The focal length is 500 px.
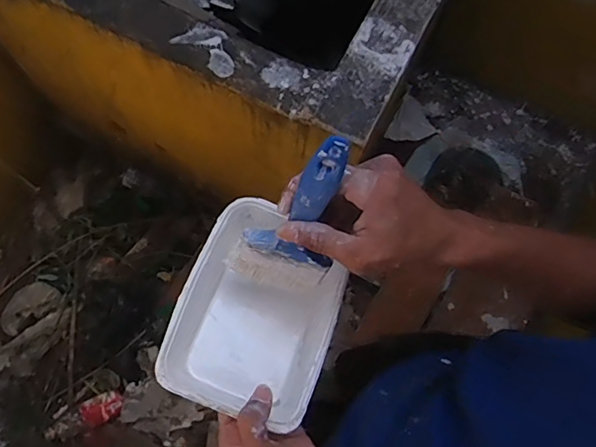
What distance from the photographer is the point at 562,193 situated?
154.8 cm

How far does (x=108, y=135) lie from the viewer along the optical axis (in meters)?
1.342

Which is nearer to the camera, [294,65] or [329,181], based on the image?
[329,181]

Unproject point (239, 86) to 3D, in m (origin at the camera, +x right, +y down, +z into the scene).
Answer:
(-0.090, -0.210, 0.766)

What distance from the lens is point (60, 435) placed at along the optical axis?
1218mm

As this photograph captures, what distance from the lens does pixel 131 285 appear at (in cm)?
133.4

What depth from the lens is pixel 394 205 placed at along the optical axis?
0.321 m

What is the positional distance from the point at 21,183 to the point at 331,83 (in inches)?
40.71

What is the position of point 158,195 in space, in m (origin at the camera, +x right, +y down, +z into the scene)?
(-0.416, -0.084, 1.488)

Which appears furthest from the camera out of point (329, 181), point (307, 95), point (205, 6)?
point (205, 6)

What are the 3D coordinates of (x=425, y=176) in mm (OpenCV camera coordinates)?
(390, -143, 1526)

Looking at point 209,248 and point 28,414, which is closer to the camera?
point 209,248

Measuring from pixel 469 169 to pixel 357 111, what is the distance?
35.04 inches

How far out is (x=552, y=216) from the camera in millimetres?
1527

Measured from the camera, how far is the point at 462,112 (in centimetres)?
159.8

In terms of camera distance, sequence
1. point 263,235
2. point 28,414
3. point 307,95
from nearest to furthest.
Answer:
point 263,235 → point 307,95 → point 28,414

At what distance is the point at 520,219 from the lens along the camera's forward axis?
1.526 meters

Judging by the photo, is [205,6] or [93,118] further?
[93,118]

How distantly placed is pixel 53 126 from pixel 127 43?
27.70 inches

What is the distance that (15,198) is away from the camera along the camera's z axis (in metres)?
1.385

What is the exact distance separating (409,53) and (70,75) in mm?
741

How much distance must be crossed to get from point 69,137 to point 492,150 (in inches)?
49.59

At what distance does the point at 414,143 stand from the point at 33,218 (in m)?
1.148
